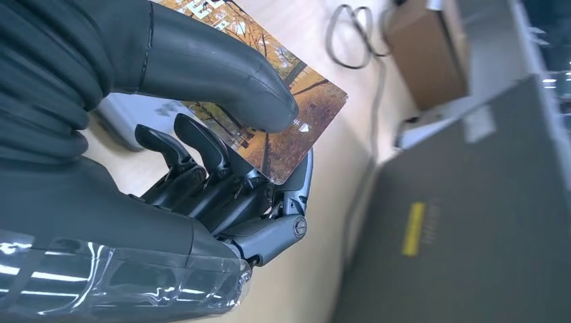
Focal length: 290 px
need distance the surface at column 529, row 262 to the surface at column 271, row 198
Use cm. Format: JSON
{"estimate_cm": 20.5}
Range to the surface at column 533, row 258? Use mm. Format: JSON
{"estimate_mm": 207}
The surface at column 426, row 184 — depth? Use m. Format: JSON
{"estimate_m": 0.386}
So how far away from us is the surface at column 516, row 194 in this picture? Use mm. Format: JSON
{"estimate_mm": 253}
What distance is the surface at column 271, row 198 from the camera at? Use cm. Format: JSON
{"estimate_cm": 13.5}
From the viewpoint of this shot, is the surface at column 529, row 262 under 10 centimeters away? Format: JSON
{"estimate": false}
